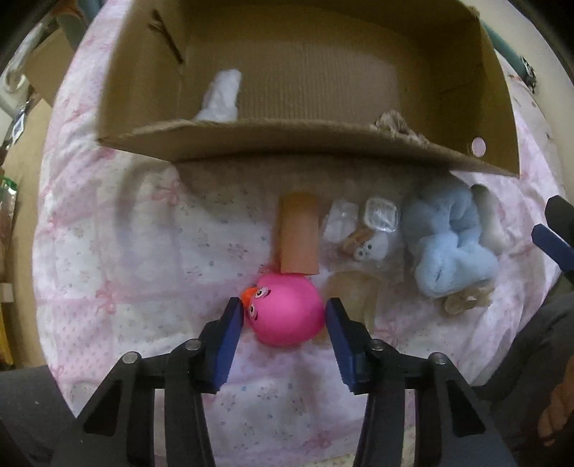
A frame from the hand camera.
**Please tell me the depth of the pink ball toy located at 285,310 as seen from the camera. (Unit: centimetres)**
About 10.4 centimetres

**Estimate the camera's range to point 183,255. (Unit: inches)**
About 4.8 inches

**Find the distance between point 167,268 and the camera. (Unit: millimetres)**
About 120 millimetres

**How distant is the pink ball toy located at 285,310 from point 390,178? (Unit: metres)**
About 0.124 metres

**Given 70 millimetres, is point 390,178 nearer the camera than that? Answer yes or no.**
No

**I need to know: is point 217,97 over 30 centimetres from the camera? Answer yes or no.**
No

